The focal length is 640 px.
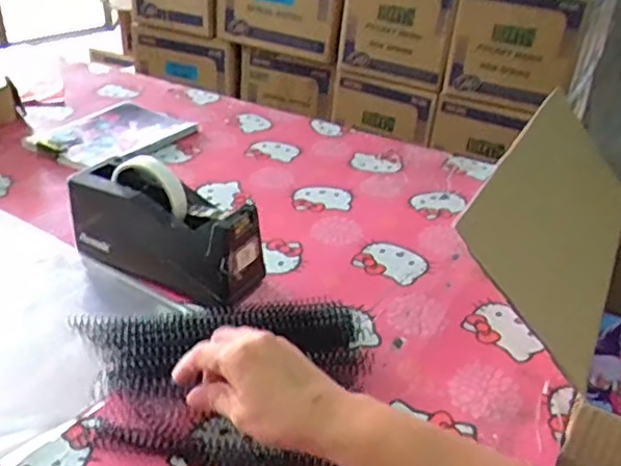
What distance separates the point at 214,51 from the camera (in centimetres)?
208.4

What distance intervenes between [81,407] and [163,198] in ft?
0.727

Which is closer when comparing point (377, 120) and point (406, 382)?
point (406, 382)

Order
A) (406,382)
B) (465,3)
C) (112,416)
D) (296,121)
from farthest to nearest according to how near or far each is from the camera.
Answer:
1. (465,3)
2. (296,121)
3. (406,382)
4. (112,416)

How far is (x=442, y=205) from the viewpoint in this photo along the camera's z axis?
2.819 ft

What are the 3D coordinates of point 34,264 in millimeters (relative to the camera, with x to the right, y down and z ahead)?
(-290, 33, 671)

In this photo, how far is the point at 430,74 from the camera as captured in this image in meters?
1.690

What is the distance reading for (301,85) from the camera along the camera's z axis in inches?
77.46

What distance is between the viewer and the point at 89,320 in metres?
0.598

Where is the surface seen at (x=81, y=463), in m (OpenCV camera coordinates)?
(-0.168, 0.169, 0.468)

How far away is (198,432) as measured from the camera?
48.8cm

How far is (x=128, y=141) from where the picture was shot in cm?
94.8

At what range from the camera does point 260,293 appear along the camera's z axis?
66.2 cm

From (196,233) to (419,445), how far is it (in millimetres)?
329

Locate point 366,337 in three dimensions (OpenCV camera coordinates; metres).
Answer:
(0.053, 0.099, 0.600)

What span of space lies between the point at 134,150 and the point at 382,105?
3.332 feet

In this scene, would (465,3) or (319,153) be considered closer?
(319,153)

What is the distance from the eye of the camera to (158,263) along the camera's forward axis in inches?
25.37

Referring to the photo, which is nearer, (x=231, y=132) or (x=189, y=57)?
(x=231, y=132)

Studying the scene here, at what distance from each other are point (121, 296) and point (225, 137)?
1.430ft

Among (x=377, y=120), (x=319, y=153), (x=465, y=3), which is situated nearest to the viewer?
(x=319, y=153)

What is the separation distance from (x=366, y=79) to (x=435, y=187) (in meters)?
0.943

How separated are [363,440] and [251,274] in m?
0.296
